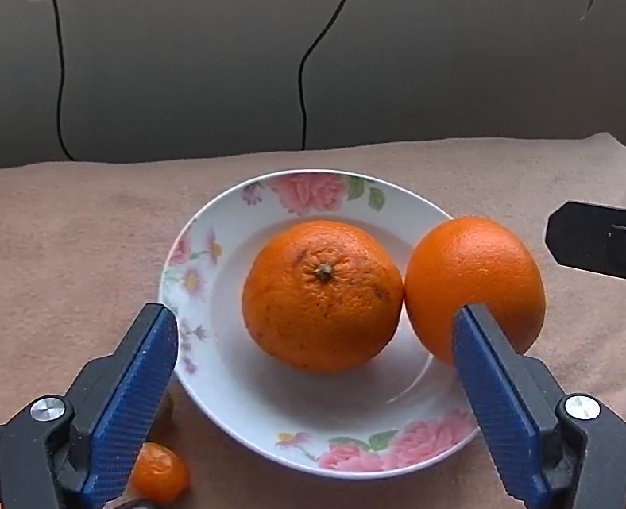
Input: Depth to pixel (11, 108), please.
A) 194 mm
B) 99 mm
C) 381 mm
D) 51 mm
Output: C
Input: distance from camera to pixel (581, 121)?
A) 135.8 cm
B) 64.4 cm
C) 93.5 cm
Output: B
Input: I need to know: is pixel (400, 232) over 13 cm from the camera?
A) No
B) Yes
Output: B
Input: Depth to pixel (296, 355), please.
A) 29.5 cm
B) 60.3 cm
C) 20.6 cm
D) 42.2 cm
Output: C
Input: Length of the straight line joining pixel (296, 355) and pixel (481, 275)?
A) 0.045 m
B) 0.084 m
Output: B
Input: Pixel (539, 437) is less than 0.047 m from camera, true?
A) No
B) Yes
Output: A
